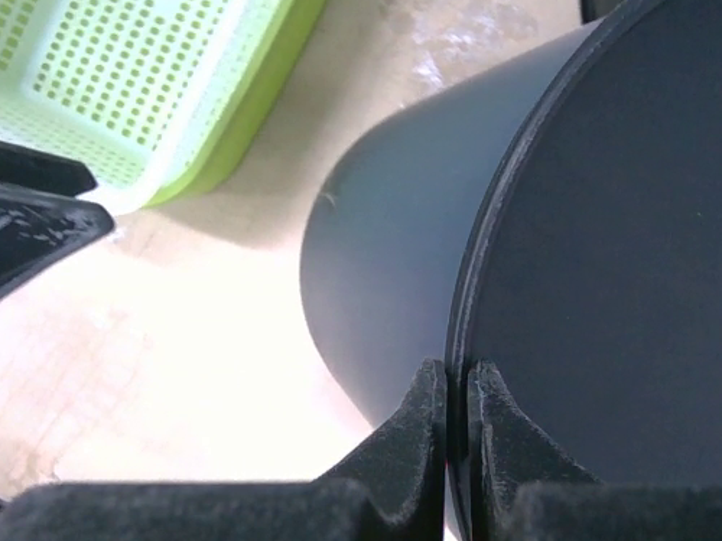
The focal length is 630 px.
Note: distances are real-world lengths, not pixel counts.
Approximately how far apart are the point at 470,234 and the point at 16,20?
57.2 cm

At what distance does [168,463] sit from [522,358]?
45.2 centimetres

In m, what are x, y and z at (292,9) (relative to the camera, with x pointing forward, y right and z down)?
(0.463, -0.046, -0.184)

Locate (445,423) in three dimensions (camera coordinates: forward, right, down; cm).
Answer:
(10.0, 1.4, 2.5)

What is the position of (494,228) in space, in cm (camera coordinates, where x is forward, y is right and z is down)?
(13.0, 2.8, -0.9)

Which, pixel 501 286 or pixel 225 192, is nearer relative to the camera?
pixel 501 286

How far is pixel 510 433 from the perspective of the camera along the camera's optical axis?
0.093m

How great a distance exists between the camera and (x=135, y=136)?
559 mm

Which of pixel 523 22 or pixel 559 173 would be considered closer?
pixel 559 173

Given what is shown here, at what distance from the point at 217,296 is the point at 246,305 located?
2.6cm

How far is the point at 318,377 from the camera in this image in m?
0.503

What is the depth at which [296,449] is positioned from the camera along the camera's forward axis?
0.504m

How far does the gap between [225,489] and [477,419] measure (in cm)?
7.5

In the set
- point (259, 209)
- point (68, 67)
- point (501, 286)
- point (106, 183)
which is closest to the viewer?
point (501, 286)

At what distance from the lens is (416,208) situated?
17.5cm

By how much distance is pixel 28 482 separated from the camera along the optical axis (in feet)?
1.891

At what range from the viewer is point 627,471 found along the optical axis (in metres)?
0.171

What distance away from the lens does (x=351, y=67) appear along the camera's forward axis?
0.512 metres

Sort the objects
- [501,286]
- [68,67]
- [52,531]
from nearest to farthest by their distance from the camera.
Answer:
[52,531]
[501,286]
[68,67]

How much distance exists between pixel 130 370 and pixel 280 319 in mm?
140

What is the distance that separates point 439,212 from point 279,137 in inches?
15.30

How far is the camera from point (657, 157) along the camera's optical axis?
0.532ft
